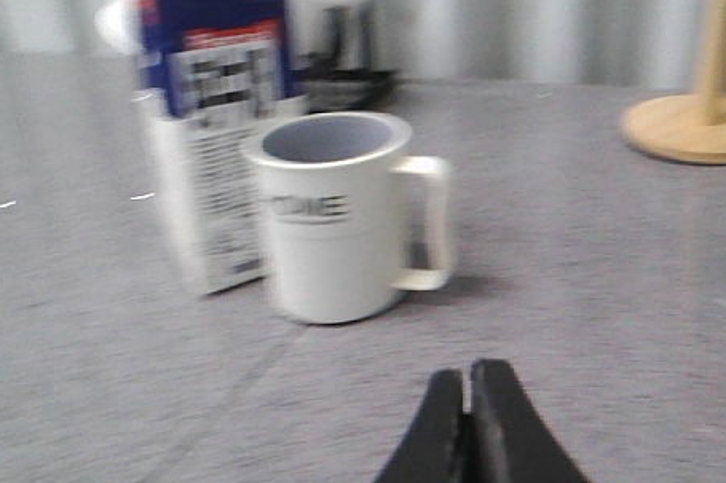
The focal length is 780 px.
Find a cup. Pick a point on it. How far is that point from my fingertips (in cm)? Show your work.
Where the fingertips would meet: at (478, 424), depth ≈ 11.7 cm
Cup: at (329, 171), depth ≈ 38.9 cm
Forward = object depth − fingertip depth = 38.9 − 11.7 = 27.2 cm
Right of the fingertips ≈ -6.7 cm
Down from the fingertips ≈ -5.1 cm
Total distance = √(forward² + right² + down²) = √(27.2² + (-6.7)² + (-5.1)²) = 28.5 cm
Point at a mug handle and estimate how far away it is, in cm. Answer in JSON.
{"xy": [436, 171], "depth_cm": 41.0}
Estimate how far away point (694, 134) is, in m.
0.625
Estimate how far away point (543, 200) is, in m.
0.561
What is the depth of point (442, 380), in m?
0.106
